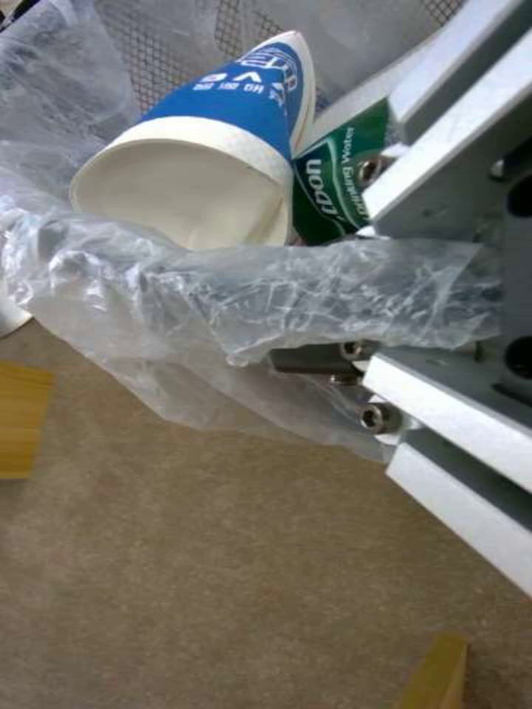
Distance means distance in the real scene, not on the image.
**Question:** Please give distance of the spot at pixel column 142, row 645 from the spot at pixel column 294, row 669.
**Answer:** 8.6 in

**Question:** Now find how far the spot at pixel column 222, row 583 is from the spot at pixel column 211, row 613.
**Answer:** 1.7 in

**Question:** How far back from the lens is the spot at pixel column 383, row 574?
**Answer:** 18.3 in

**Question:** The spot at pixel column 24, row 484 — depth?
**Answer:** 30.6 in

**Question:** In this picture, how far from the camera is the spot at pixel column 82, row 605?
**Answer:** 25.8 in

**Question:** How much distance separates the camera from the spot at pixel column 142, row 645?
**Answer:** 23.1 in

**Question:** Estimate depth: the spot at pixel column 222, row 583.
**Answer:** 21.5 in

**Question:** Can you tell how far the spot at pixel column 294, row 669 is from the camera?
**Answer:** 18.8 in

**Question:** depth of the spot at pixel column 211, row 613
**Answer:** 21.4 in

